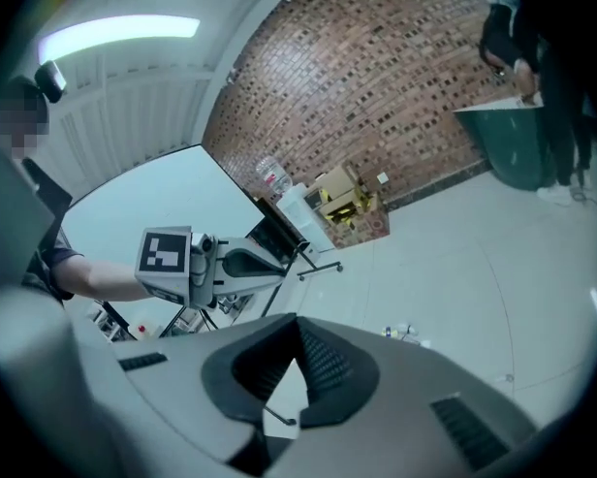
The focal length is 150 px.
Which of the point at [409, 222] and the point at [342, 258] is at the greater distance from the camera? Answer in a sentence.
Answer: The more distant is the point at [342, 258].
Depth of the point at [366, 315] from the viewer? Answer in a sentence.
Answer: I'd estimate 85.8cm.
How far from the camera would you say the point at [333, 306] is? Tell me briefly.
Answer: Close to 110.5cm.
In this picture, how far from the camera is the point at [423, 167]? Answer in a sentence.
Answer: It's 108.0cm away.
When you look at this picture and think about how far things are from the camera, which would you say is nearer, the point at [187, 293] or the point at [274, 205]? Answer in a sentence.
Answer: It looks like the point at [187, 293] is nearer.
